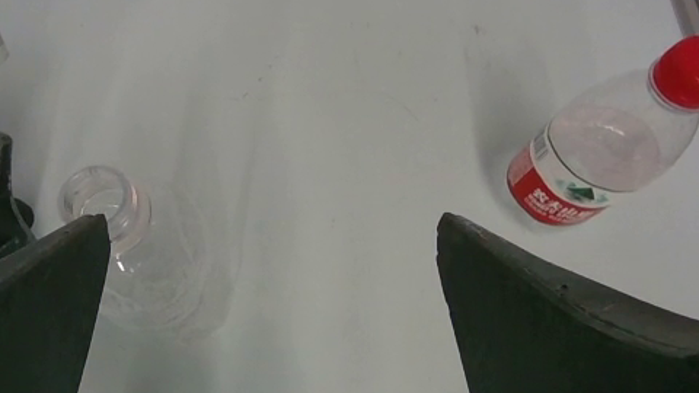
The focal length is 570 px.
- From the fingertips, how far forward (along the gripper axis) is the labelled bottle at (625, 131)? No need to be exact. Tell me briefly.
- Roughly 121 millimeters.
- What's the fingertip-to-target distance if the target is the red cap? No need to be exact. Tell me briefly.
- Something like 228 millimeters.
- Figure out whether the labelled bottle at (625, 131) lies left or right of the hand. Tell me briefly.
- Confirmed: right.
